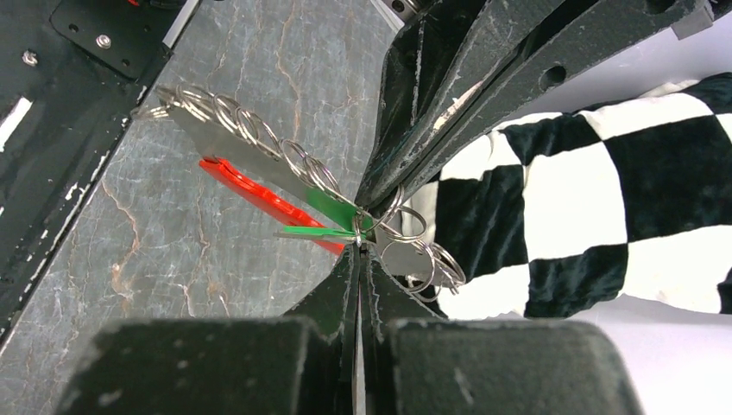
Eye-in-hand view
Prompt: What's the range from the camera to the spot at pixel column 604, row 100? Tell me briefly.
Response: Maybe 28.2 in.

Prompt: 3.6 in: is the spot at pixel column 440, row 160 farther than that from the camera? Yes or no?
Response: yes

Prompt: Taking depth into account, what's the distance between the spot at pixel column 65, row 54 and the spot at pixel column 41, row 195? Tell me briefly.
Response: Just about 4.5 in.

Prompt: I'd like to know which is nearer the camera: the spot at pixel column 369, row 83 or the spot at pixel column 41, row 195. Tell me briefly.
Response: It's the spot at pixel column 41, row 195.

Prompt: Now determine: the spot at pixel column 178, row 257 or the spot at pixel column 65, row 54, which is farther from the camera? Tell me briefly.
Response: The spot at pixel column 178, row 257 is the more distant one.

